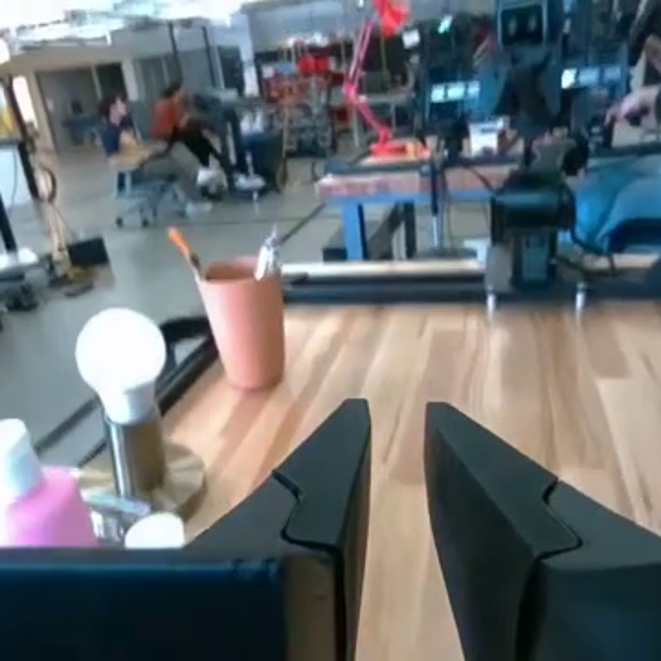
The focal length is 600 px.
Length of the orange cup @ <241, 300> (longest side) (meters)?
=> ~0.14 metres
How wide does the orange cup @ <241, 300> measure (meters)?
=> ~0.07 metres
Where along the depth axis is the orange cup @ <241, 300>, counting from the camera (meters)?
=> ~0.56 metres
